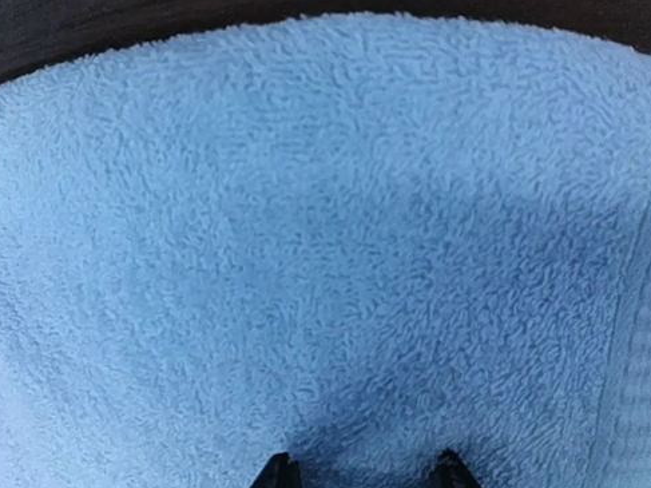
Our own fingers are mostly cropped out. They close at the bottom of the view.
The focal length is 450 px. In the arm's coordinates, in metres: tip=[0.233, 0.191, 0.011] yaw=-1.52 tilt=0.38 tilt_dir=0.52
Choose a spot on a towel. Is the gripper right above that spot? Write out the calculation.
Towel: pixel (360, 244)
Spot straight below the gripper: (364, 474)
Error right in the picture: about 0.001 m
Error up in the picture: about 0.053 m
Picture right, in the arm's axes = (cos(yaw), sin(yaw)) = (cos(-1.52), sin(-1.52)) = (0.051, -0.999)
Picture up, in the arm's axes = (-sin(yaw), cos(yaw)) = (0.999, 0.051)
Move = error right * picture right + error up * picture up = 0.001 * (0.051, -0.999) + 0.053 * (0.999, 0.051) = (0.053, 0.002) m
New position = tip + move = (0.233, 0.191) + (0.053, 0.002) = (0.286, 0.193) m
Length of the move = sqrt(0.053^2 + 0.002^2) = 0.053 m
Lined up (within 0.02 m)? 0.053 >= 0.02, so no
